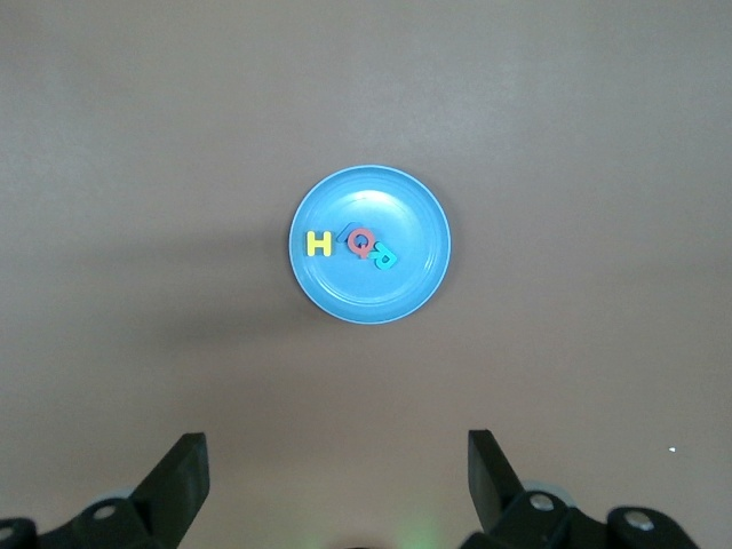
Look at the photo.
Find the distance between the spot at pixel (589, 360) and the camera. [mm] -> About 608 mm.
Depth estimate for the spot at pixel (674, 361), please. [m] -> About 0.611 m.
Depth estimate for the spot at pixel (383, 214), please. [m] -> About 0.552 m.
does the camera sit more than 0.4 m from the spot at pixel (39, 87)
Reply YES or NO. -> YES.
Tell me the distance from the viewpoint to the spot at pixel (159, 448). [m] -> About 0.627 m.
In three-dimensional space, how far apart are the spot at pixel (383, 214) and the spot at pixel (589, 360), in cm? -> About 35.0 cm.
